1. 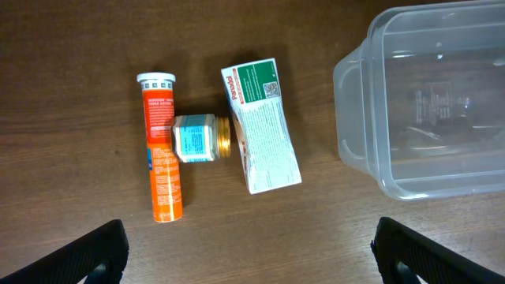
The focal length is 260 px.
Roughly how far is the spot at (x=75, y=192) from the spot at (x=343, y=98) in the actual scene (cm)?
Best guess: 29.1 centimetres.
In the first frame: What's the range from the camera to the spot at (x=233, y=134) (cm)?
Close to 26.7 centimetres.
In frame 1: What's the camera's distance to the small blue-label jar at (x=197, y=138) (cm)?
It's roughly 22.5 centimetres from the lens.
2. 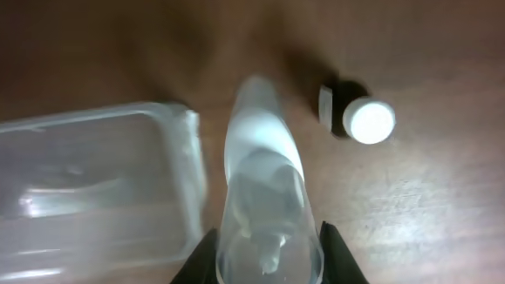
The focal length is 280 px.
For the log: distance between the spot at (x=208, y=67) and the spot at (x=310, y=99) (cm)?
Roughly 11.0 centimetres in a straight line.
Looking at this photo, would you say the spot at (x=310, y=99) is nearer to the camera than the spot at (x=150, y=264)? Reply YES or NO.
YES.
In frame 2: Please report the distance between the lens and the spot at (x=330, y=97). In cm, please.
About 24.5 centimetres from the camera.
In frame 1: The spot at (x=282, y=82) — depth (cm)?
The spot at (x=282, y=82) sits about 26.8 centimetres away.
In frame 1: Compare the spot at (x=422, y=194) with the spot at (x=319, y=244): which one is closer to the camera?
The nearer one is the spot at (x=422, y=194).
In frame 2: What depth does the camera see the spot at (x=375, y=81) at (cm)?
The spot at (x=375, y=81) sits about 29.0 centimetres away.
